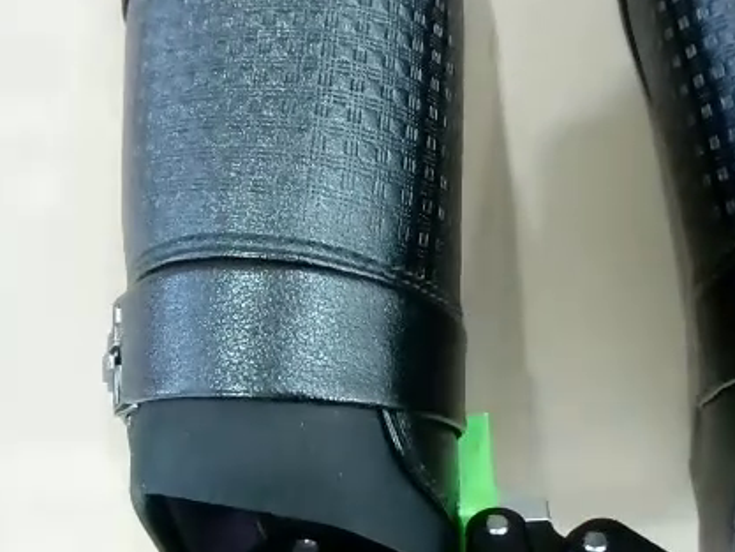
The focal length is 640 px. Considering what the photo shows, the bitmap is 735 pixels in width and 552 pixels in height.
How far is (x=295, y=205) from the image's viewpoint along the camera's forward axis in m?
0.105

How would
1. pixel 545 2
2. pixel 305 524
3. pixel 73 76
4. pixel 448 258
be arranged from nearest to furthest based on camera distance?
pixel 305 524 < pixel 448 258 < pixel 545 2 < pixel 73 76

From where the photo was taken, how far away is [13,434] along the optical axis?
0.247 m

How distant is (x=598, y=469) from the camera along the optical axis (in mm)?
201

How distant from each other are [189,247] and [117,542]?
21.5cm

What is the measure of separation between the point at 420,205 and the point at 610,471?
13.7 cm

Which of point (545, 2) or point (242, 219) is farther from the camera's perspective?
point (545, 2)

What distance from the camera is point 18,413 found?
240 millimetres

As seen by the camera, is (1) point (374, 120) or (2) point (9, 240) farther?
(2) point (9, 240)

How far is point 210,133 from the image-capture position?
0.109 metres

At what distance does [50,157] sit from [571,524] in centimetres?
22.0

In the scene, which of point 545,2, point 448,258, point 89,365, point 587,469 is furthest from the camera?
point 89,365

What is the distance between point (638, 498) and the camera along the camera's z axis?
20.3cm

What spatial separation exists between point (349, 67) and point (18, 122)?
0.456ft

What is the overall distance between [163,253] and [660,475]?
0.582ft

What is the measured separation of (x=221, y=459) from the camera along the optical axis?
0.096 meters

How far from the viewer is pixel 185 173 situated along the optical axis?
110 mm

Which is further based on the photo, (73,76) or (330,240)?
(73,76)

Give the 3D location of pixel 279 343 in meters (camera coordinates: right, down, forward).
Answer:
(-0.014, 0.010, 0.100)

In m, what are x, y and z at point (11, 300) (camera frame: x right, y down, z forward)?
(-0.135, 0.009, 0.218)

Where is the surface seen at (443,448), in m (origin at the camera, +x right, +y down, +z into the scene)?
(0.013, 0.029, 0.106)

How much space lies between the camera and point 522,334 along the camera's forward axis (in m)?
0.186

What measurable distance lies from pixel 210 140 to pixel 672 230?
0.118m
